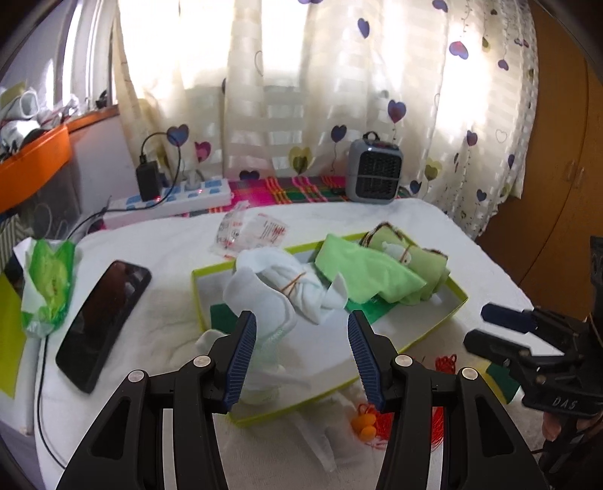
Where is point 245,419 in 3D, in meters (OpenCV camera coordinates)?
(-0.035, 0.105, 0.120)

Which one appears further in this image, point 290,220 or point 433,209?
point 433,209

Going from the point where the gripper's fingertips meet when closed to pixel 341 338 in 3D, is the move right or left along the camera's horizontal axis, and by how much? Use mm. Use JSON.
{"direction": "right", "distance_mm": 39}

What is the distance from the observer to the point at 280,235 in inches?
12.30

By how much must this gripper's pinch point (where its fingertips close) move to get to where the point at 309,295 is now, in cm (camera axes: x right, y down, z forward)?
(0.8, 0.0, 7.4)

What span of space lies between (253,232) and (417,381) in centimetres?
27.7

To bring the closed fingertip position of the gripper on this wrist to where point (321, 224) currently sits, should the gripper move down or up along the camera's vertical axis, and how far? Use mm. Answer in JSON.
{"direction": "up", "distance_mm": 86}

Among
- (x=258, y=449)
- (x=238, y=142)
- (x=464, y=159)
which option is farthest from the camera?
(x=464, y=159)

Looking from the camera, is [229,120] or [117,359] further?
[229,120]

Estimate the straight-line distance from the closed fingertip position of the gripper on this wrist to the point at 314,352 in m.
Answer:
0.085

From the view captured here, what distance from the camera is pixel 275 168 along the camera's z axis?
0.498 metres

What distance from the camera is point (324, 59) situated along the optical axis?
0.346 meters

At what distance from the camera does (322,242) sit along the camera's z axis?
270 millimetres

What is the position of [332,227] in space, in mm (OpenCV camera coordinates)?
(51, -46, 364)

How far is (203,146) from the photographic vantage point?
414mm

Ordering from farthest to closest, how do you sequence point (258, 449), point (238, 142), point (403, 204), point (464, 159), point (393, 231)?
point (464, 159) → point (403, 204) → point (238, 142) → point (393, 231) → point (258, 449)

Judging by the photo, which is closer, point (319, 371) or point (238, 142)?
point (319, 371)

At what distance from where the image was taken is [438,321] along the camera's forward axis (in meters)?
0.233

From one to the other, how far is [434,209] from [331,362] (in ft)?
1.484

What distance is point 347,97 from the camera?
0.409 meters

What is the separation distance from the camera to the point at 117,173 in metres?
0.360

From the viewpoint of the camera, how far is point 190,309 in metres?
0.215

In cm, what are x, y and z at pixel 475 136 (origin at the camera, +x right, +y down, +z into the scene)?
(66.3, -45.3, 60.6)

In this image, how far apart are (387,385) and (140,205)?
441 mm

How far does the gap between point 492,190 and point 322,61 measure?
0.787 meters

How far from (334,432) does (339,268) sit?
0.158m

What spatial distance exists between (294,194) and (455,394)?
45.0 centimetres
